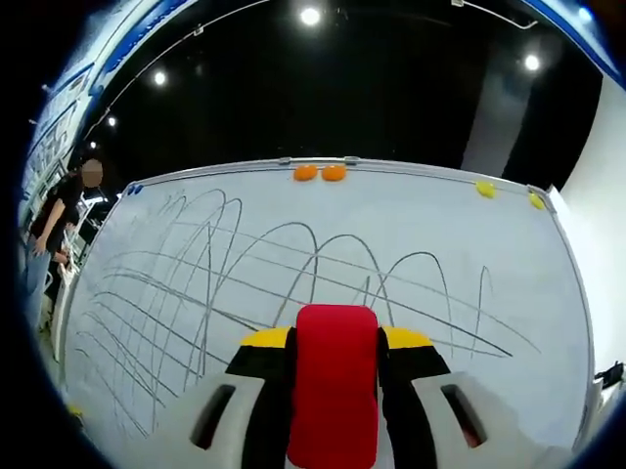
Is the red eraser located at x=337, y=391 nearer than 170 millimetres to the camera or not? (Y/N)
Y
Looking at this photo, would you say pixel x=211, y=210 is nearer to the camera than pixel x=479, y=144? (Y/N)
Y
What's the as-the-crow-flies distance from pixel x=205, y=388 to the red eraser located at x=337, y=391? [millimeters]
62
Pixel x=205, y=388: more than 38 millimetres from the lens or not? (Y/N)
Y
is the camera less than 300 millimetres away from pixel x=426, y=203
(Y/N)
Y
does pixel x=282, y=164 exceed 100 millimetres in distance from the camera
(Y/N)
Y
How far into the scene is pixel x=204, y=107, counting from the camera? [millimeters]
1029
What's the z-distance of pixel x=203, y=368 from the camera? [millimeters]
116
